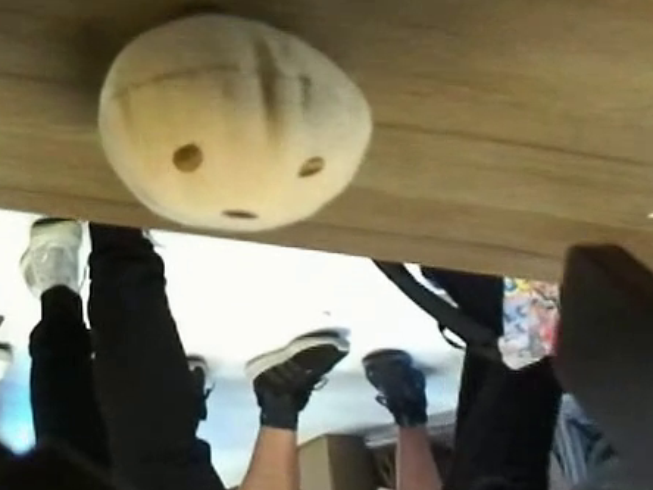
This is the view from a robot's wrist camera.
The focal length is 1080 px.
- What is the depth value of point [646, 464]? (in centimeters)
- It's 15.1 centimetres away.
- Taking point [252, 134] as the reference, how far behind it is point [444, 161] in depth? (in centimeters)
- Looks like 7.8 centimetres.
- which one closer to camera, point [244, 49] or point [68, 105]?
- Point [244, 49], by the look of it.
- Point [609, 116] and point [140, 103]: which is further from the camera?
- Point [609, 116] is more distant.
